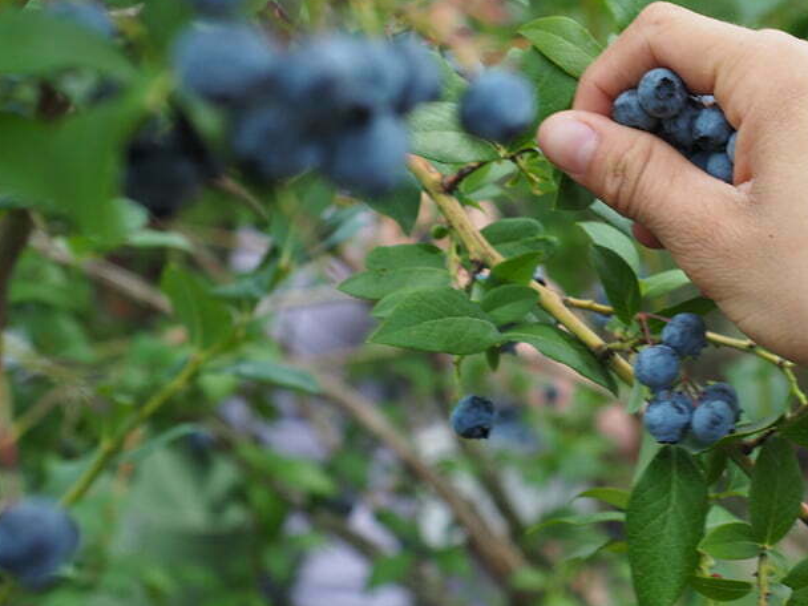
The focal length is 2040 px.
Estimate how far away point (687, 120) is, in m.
0.474
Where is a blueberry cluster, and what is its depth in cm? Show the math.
Position in the image: (681, 120)
Endpoints: (634, 87), (734, 160)
Apparent size = sqrt((734 - 634)**2 + (160 - 87)**2) = 124 px
Real size ~ 2.9 cm
Distance from the camera = focal length * real size / apparent size = 2040 * 2.9 / 124 = 47.7 cm
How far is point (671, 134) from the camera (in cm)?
47.6
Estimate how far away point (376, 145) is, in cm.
31.4
